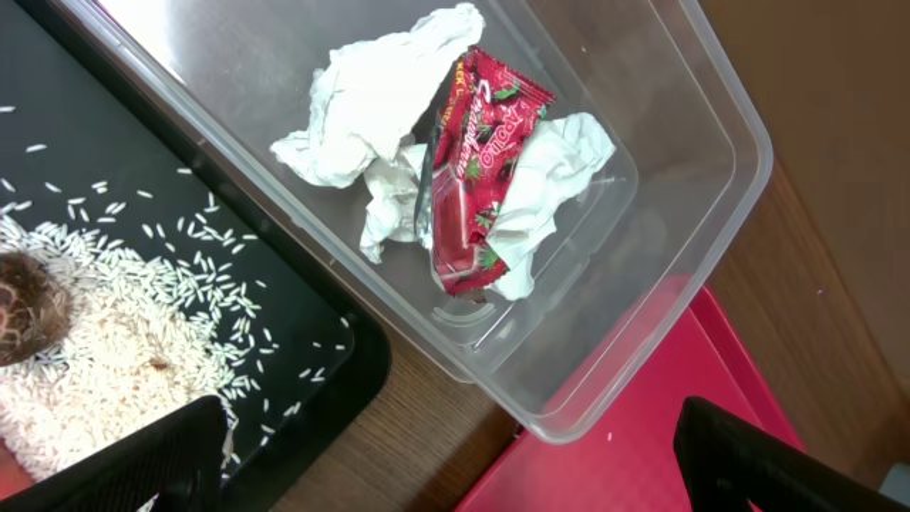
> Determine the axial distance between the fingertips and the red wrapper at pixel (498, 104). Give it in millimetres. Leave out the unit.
181
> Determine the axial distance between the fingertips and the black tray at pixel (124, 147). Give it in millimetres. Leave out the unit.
139
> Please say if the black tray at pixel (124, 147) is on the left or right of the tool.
left
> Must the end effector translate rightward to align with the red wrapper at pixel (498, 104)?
Yes
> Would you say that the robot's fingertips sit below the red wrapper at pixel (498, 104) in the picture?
Yes
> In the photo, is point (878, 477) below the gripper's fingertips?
Yes
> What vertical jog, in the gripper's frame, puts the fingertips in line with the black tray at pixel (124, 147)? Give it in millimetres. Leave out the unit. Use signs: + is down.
-26
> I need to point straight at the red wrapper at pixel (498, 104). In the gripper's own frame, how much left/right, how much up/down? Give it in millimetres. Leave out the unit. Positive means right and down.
(23, -38)
